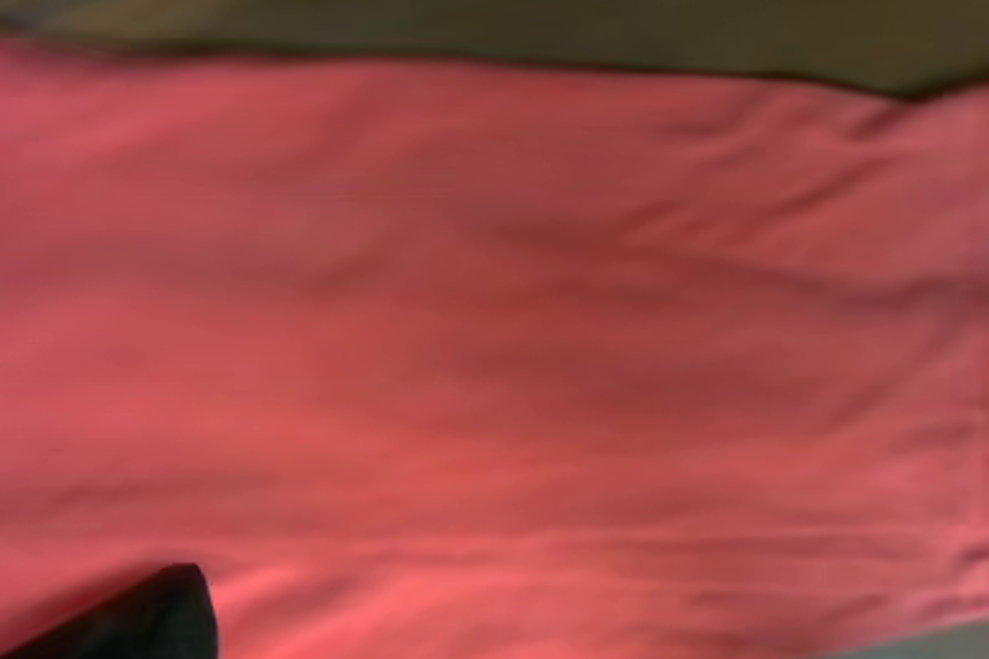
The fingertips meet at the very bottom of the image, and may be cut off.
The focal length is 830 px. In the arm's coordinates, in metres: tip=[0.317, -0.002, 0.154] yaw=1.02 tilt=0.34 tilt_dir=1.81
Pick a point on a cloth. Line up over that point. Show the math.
Cloth: at (571, 368)
Where the gripper would land: (484, 342)
Gap right in the image ≈ 0.027 m
Gap up in the image ≈ -0.010 m
Image right, in the arm's axes = (cos(yaw), sin(yaw)) = (cos(1.02), sin(1.02)) = (0.523, 0.852)
Image up, in the arm's axes = (-sin(yaw), cos(yaw)) = (-0.852, 0.523)
Move = gap right * image right + gap up * image up = 0.027 * (0.523, 0.852) + (-0.010) * (-0.852, 0.523) = (0.023, 0.018) m
New position = tip + move = (0.317, -0.002) + (0.023, 0.018) = (0.340, 0.016) m
Length of the move = sqrt(0.023^2 + 0.018^2) = 0.029 m
Already lined up (within 0.02 m)? 0.029 >= 0.02, so no
